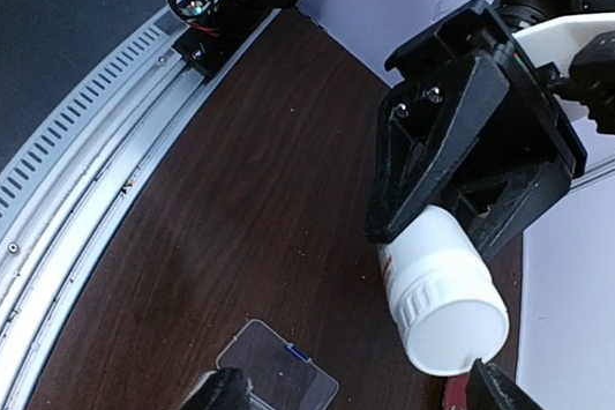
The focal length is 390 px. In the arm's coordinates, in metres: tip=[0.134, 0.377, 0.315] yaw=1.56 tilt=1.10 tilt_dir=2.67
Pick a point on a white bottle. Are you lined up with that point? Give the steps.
White bottle: pixel (447, 307)
Going straight down, the gripper lands at: (141, 366)
Offset right in the image ≈ 0.010 m
Offset up in the image ≈ 0.019 m
Image right, in the arm's axes = (cos(yaw), sin(yaw)) = (cos(1.56), sin(1.56)) = (0.011, 1.000)
Image up, in the arm's axes = (-sin(yaw), cos(yaw)) = (-1.000, 0.011)
Move = offset right × image right + offset up × image up = 0.010 × (0.011, 1.000) + 0.019 × (-1.000, 0.011) = (-0.019, 0.010) m
Goal = tip + move = (0.134, 0.377) + (-0.019, 0.010) = (0.115, 0.387) m
Length of the move = √((-0.019)² + 0.010²) = 0.021 m
Lined up (within 0.02 m)? 0.021 ≥ 0.02, so no
